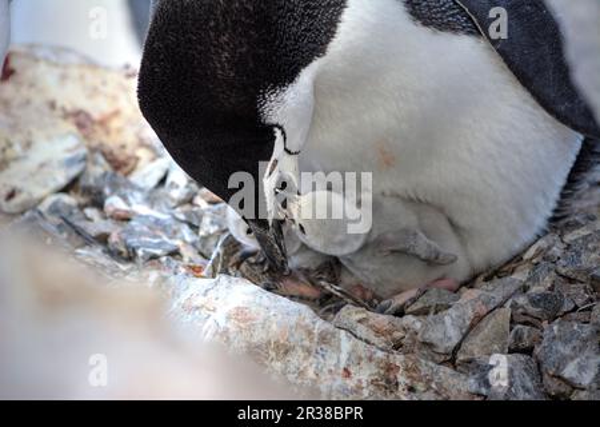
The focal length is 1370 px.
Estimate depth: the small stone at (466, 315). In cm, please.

112.1

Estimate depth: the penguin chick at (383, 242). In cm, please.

123.5

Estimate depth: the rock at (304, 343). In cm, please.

103.6

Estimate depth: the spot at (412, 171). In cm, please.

123.4

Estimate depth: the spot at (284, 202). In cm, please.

118.6

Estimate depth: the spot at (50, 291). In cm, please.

93.5

